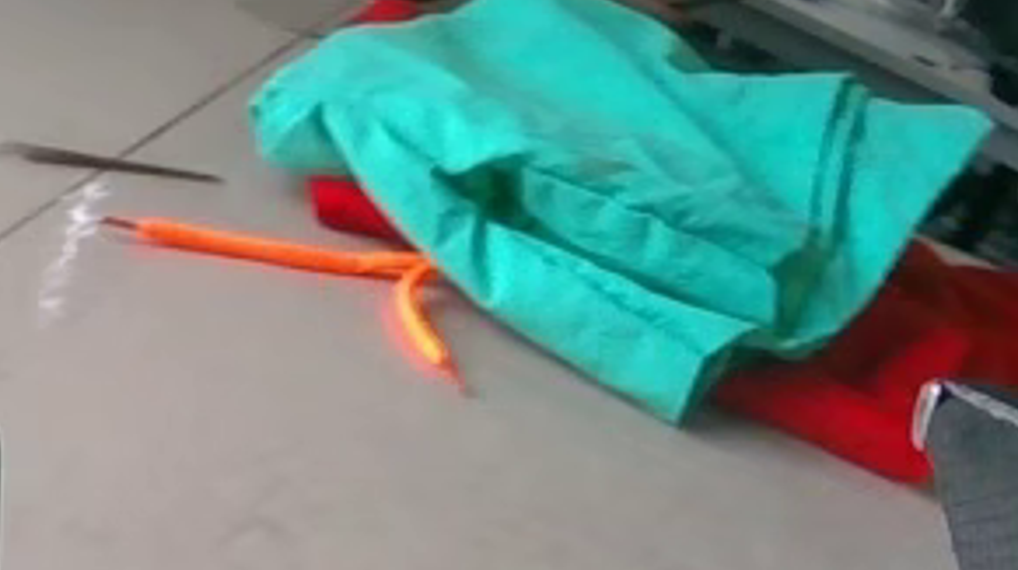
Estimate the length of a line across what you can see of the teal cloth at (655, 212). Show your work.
Real size ~ 19.5 cm
Endpoints: (264, 91), (879, 282)
Apparent size = sqrt((879 - 264)**2 + (282 - 91)**2) = 644 px
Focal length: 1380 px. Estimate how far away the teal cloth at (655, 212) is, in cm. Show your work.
Depth = focal length * real size / apparent size = 1380 * 19.5 / 644 = 41.8 cm
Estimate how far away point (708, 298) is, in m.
0.39
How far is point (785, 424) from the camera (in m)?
0.41
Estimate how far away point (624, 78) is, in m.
0.47
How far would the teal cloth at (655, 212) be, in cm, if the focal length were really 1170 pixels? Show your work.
Depth = focal length * real size / apparent size = 1170 * 19.5 / 644 = 35.4 cm
